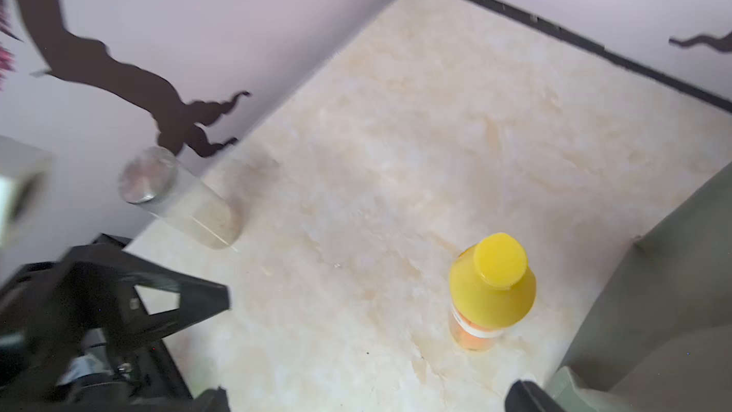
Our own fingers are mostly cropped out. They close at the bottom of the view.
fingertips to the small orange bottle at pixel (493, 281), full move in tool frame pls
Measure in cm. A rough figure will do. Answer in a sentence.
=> Measured from the fingertips in the gripper frame, the small orange bottle at pixel (493, 281) lies 6 cm right, 3 cm down and 9 cm forward.
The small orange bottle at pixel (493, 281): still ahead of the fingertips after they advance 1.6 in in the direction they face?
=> yes
